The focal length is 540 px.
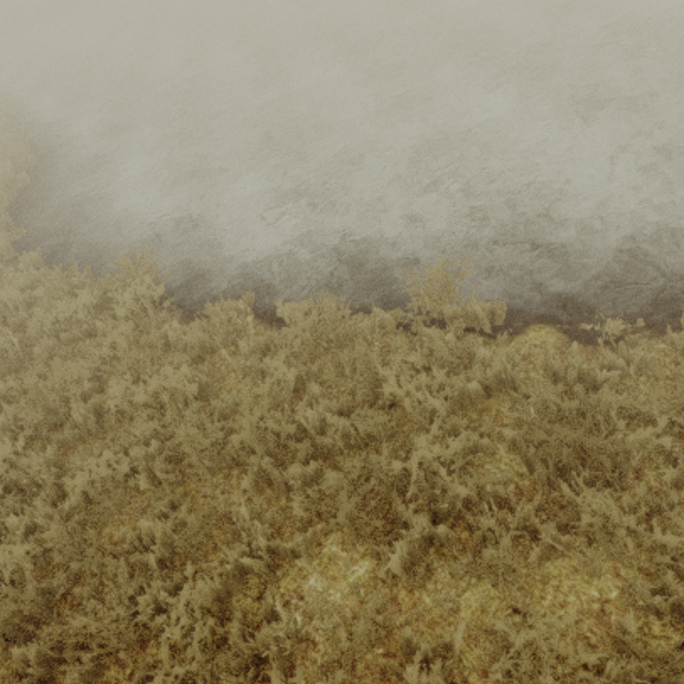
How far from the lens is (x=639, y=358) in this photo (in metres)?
4.82

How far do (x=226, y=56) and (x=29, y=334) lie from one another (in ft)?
44.4

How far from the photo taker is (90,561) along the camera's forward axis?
14.1ft

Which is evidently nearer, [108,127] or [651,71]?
[651,71]

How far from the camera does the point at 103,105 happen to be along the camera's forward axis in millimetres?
15438

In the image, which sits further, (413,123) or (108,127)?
(108,127)

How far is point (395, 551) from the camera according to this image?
412 centimetres

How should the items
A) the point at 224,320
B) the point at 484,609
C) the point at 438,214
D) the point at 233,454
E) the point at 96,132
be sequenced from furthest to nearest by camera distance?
the point at 96,132
the point at 438,214
the point at 224,320
the point at 233,454
the point at 484,609

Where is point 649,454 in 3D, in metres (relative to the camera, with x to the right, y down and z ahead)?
(2.19, 0.77, 4.27)

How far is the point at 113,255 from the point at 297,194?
3196 millimetres

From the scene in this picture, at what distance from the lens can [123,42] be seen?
22722 mm

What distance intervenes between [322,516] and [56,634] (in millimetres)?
2075

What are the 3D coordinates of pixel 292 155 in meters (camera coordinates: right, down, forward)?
(-0.97, -3.60, 9.92)

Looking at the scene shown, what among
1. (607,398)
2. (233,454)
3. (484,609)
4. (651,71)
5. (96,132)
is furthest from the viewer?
(96,132)

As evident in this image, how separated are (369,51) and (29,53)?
80.8 ft

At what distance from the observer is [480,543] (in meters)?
4.05

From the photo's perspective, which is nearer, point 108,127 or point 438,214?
point 438,214

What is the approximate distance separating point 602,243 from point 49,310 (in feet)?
22.8

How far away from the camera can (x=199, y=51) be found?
18040 mm

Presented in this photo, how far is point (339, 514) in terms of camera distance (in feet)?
13.5

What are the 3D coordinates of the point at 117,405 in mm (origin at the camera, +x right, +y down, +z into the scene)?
(-2453, 658, 5730)

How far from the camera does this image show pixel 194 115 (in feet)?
42.2

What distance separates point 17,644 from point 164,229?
625cm
